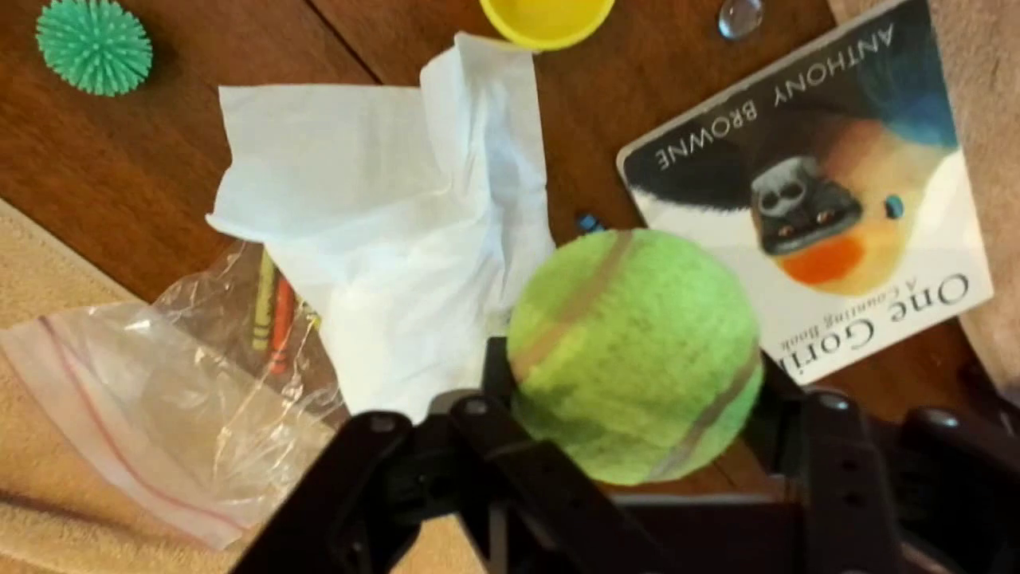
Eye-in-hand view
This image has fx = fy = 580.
> In centimetres, what is the displacement from the camera's optical center to the book? Use the axes x right, y down, z forward.
[15.1, -6.0, 30.2]
> Can you work out the 3D position of the yellow-green tennis ball relative to the camera? Please use x right, y down, z forward and give the numbers in centimetres.
[2.5, 1.0, 12.2]
> x, y, z in centimetres of the yellow cup relative to the camera (x right, y down, z forward)?
[1.3, -11.9, 26.1]
